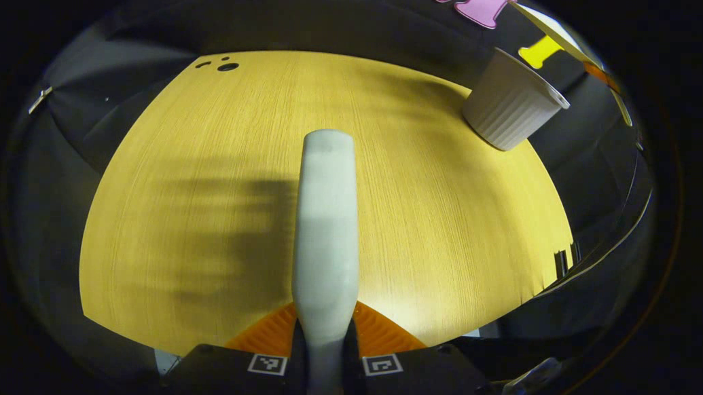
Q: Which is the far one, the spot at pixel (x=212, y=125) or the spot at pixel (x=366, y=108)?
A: The spot at pixel (x=366, y=108).
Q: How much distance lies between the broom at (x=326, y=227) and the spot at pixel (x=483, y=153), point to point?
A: Approx. 49.2 centimeters.
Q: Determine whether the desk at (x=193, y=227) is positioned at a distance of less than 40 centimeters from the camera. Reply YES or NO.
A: YES.
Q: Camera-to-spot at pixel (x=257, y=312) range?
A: Approx. 18.7 centimeters.
